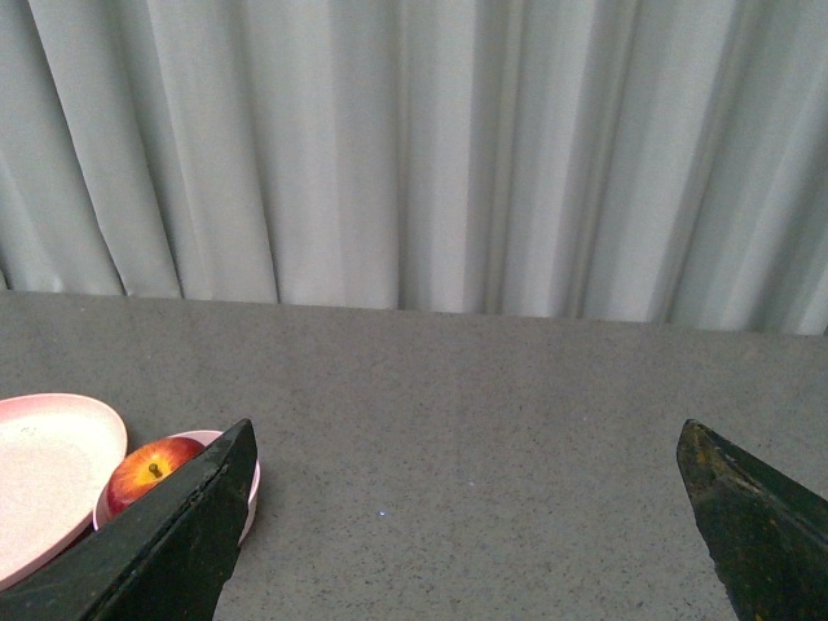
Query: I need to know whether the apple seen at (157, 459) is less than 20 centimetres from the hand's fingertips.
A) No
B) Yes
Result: A
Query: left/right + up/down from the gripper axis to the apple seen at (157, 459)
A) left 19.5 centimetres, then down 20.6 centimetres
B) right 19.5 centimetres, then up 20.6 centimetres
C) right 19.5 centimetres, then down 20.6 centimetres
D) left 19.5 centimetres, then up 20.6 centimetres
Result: A
